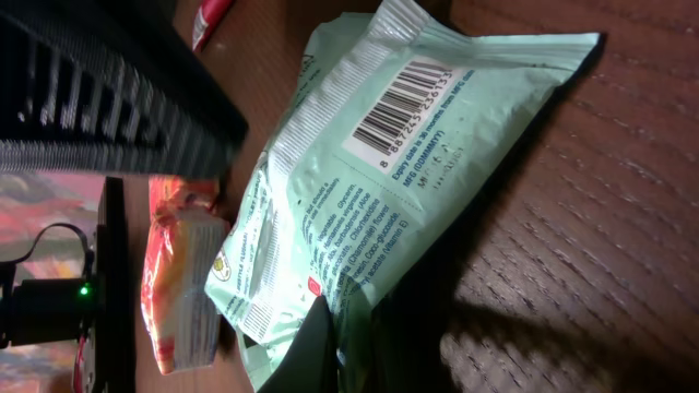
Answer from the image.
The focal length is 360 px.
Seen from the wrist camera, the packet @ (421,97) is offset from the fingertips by 1.6 centimetres right.
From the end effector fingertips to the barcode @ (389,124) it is 5.4 centimetres.
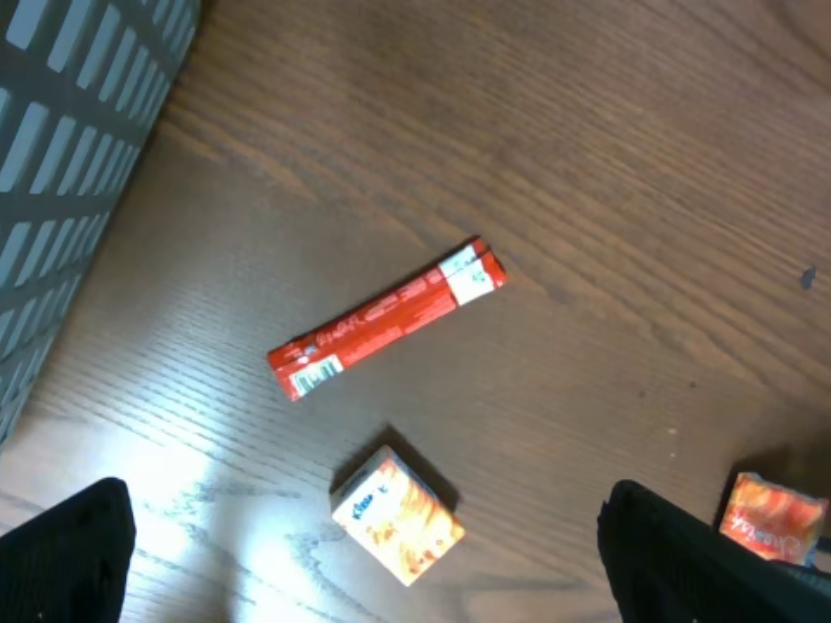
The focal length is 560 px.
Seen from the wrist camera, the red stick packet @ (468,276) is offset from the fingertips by 6.7 centimetres right.
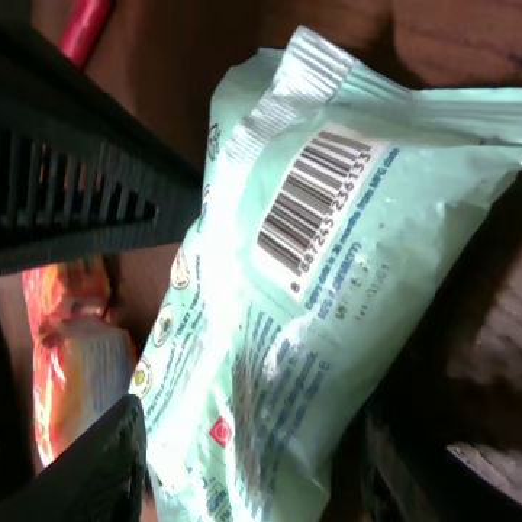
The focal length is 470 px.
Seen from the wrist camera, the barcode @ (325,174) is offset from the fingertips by 1.4 centimetres right.
